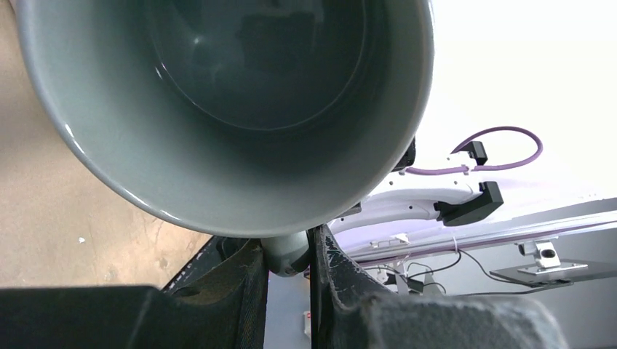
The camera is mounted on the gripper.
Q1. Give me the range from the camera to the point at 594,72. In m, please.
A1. roughly 0.736 m

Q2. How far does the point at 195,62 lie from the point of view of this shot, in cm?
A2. roughly 13.8 cm

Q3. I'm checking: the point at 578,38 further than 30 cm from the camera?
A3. yes

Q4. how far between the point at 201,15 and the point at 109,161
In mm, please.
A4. roughly 77 mm

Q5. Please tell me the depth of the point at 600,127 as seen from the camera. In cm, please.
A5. roughly 78.6 cm

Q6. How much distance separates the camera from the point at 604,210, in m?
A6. roughly 0.796 m

